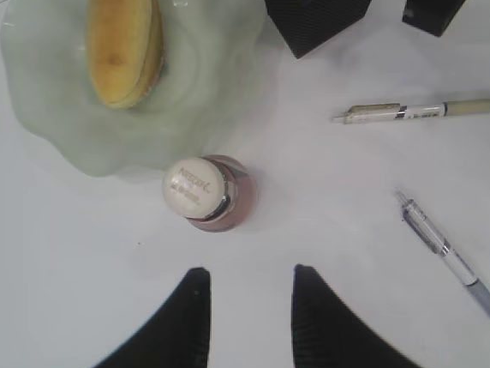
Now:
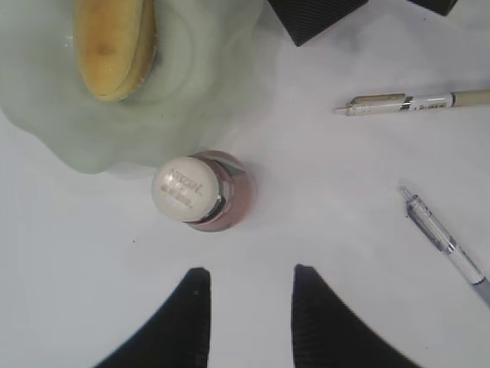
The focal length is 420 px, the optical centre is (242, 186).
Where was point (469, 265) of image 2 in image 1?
[463, 267]
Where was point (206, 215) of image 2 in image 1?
[212, 213]
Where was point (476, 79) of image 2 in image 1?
[468, 90]
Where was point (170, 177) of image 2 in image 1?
[179, 176]
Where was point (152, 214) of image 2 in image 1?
[157, 218]
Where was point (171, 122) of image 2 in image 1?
[177, 129]
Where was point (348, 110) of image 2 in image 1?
[345, 118]
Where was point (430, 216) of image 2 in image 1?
[425, 220]
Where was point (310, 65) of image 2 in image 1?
[309, 76]
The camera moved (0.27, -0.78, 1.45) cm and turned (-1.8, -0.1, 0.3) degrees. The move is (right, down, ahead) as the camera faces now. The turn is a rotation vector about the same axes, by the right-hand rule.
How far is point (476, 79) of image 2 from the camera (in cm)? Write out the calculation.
Match in image 1: (468, 90)
Lens distortion: small
With the camera's turn undone = (468, 90) rotated by (1.8, 0.1, -0.3) degrees = (470, 75)
Disparity in x = 470 - 476 = -6 px, too small to triangulate
Depth ≈ 35.1 cm
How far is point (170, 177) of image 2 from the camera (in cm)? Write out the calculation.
Match in image 1: (179, 176)
Lens distortion: small
With the camera's turn undone = (179, 176) rotated by (1.8, 0.1, -0.3) degrees = (180, 163)
Disparity in y = 163 - 177 = -14 px
Pixels from centre = 163 - 186 = -23 px
Depth = (focal length · move down - pixels from centre · move ahead) / disparity = (420 · (-0.78) - (-23) · 1.45) / (-14) = (-327.6 - (-33.35)) / (-14) = -294.25 / (-14) = 21.0 cm
